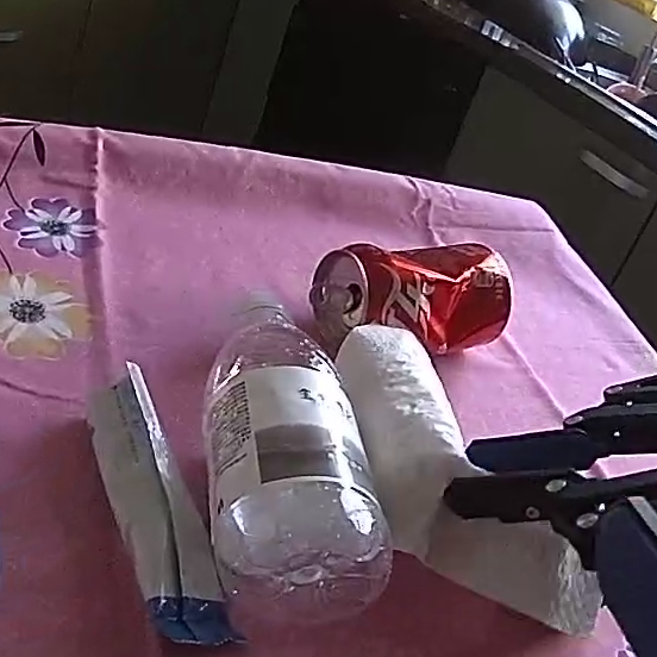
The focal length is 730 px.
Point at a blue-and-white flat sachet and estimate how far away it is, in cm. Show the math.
Pixel: (154, 514)
Opposite edges: (116, 525), (192, 499)
Size in pixels = √((192 − 116)² + (525 − 499)²) = 80 px
Real size ≈ 3.0 cm
Depth = focal length × real size / size in pixels = 730 × 3.0 / 80 = 27.4 cm
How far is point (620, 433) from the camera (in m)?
0.268
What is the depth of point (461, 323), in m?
0.406
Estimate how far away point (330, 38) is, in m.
1.479
